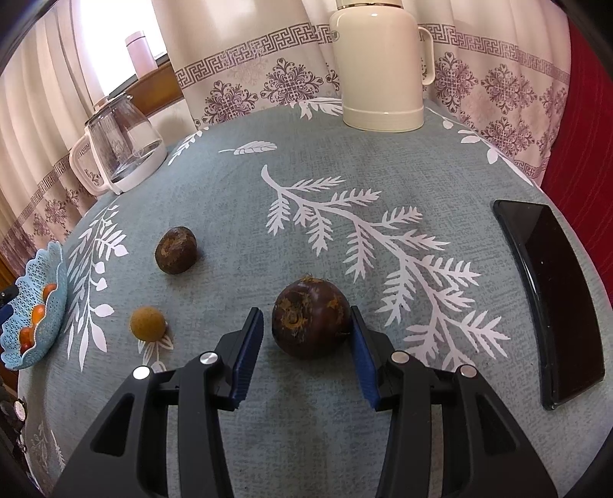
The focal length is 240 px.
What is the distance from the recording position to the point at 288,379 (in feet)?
0.36

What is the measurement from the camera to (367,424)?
3.42 inches

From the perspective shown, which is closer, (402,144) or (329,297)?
(329,297)

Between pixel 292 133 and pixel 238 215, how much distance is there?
175 mm

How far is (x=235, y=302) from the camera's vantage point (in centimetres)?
15.0

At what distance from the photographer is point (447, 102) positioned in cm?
39.1

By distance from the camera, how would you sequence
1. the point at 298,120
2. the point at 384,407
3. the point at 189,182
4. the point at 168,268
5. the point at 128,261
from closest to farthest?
the point at 384,407 < the point at 168,268 < the point at 128,261 < the point at 189,182 < the point at 298,120

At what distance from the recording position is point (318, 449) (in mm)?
83

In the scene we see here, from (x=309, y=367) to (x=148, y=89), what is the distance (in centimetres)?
72.9

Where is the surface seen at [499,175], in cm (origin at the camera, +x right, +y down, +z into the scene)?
(20.3, -8.1, 17.3)

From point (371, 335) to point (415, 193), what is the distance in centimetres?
14.0

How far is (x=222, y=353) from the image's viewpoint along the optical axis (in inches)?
3.25

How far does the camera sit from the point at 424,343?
106 mm

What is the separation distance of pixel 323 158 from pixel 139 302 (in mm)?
234

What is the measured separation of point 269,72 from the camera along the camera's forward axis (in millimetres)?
421

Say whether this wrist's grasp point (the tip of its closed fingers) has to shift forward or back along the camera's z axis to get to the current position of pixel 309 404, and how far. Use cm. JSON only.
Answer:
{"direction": "back", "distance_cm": 2.9}

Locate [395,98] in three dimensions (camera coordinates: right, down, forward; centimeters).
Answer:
(11.8, -20.0, 24.1)

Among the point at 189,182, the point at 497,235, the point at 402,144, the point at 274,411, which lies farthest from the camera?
the point at 189,182

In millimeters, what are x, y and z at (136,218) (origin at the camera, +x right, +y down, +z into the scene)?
(-235, -48, 266)

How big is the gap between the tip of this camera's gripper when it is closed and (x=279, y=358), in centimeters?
2.8

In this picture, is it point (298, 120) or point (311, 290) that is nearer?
point (311, 290)

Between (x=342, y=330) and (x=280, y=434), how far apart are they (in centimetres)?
6.3

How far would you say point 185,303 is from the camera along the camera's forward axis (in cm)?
15.8

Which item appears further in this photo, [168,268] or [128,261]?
[128,261]

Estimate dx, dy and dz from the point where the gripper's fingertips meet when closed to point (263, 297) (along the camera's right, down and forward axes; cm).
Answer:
(-2.8, -0.8, 1.9)

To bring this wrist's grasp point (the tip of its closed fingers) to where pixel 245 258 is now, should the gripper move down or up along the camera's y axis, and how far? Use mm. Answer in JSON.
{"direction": "up", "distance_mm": 32}

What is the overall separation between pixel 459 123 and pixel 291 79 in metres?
0.37
